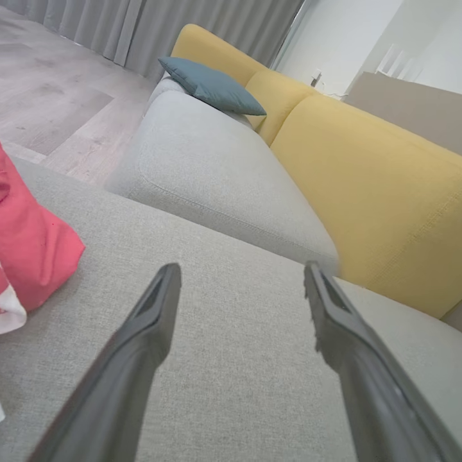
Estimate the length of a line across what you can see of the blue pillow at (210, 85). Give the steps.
Physical span ≈ 65.7 cm
Edge pixels: (158, 59), (265, 114)
Apparent span = sqrt((265 - 158)^2 + (114 - 59)^2) = 120 px
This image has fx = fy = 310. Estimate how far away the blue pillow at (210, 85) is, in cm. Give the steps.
Depth = focal length * physical span / apparent span = 310 * 65.7 / 120 = 169.7 cm
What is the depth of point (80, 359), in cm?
21.6
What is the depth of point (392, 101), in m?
1.416
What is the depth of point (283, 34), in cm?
330.8
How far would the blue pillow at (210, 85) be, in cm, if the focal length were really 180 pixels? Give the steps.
Depth = focal length * physical span / apparent span = 180 * 65.7 / 120 = 98.5 cm
